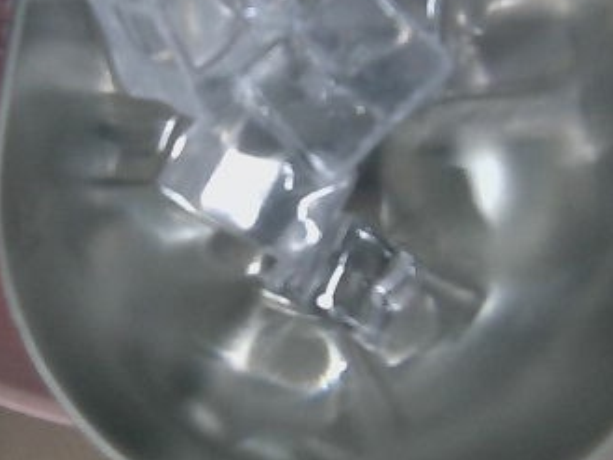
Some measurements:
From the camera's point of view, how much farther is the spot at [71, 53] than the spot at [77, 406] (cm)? approximately 2.2 centimeters
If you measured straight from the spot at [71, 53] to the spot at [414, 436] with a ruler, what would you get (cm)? approximately 7.9 centimeters
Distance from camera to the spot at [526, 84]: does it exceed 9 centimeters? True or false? true
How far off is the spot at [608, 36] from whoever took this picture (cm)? approximately 13.8 centimeters
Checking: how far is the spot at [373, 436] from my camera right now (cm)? approximately 12.0 centimeters
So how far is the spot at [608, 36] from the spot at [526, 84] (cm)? approximately 1.4 centimeters
